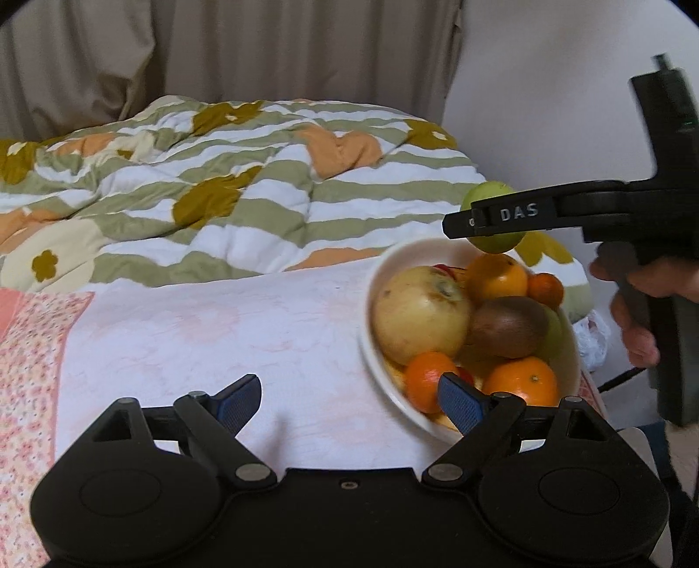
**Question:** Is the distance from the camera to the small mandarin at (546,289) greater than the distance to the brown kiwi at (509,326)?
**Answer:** yep

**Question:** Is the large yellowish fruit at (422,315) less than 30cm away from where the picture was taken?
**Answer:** yep

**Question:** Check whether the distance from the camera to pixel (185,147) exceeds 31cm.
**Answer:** yep

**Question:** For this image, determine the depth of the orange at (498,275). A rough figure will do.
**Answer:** Its depth is about 10in.

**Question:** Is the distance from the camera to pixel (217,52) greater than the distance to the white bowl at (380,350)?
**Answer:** yep

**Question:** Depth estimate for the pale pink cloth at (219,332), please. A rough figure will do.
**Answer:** Approximately 9in.

